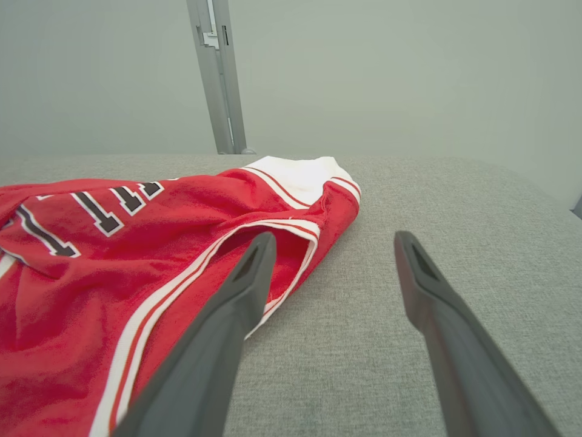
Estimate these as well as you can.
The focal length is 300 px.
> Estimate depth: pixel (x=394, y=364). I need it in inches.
6.7 inches
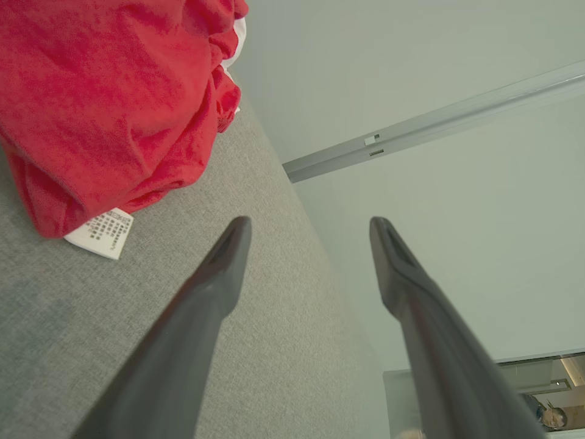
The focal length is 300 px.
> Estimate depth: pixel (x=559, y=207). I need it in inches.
29.6 inches
